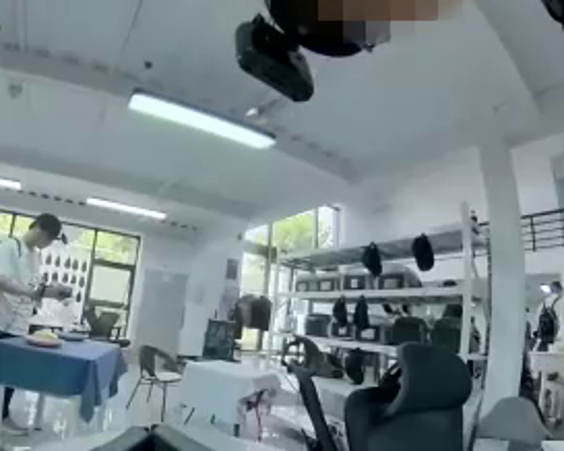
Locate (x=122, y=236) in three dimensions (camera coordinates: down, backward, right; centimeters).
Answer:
(16.7, -520.3, -286.5)

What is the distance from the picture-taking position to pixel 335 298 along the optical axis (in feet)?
10.11

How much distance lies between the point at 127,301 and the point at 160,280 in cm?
75.4

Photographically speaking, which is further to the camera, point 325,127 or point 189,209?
point 189,209

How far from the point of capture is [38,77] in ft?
5.85

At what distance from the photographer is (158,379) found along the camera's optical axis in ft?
9.03

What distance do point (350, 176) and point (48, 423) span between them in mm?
3916

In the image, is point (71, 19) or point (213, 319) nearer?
point (71, 19)

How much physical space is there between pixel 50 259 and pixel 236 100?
4307 mm

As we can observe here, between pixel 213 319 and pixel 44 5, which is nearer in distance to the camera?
pixel 44 5

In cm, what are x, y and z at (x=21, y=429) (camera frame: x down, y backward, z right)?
(150.7, -140.7, -175.4)

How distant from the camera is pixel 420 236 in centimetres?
245.9

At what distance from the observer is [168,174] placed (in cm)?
399.3

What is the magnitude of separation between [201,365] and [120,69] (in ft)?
8.79

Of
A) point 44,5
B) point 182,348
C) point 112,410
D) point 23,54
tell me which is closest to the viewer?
point 44,5

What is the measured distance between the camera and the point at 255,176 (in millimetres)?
4118

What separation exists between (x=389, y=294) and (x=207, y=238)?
4.24 m

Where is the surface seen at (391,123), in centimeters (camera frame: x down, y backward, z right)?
(-92.4, -300.6, 102.8)

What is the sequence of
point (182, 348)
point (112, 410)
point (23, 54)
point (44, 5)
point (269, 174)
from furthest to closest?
1. point (182, 348)
2. point (269, 174)
3. point (112, 410)
4. point (23, 54)
5. point (44, 5)

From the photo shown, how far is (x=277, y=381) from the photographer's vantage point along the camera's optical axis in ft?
9.30

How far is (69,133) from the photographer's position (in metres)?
2.84

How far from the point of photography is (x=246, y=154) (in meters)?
3.57

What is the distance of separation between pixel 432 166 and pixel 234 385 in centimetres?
281.0
